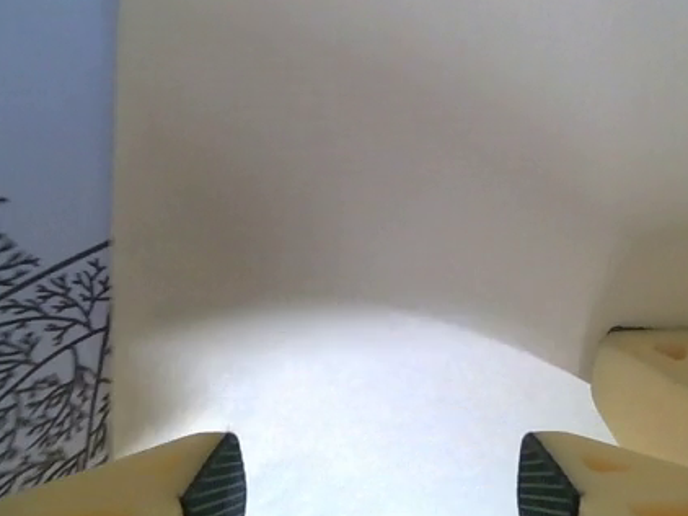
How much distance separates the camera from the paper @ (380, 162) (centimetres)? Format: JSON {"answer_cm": 12.1}
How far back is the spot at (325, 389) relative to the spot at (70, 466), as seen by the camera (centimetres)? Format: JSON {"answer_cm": 2.7}
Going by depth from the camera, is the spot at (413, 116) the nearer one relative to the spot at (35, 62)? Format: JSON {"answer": false}
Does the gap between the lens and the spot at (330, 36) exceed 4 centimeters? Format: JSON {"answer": true}
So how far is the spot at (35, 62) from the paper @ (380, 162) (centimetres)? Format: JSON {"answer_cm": 6.1}
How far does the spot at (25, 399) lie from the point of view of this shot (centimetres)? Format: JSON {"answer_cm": 9.1}
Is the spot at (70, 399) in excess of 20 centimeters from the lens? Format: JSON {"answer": false}
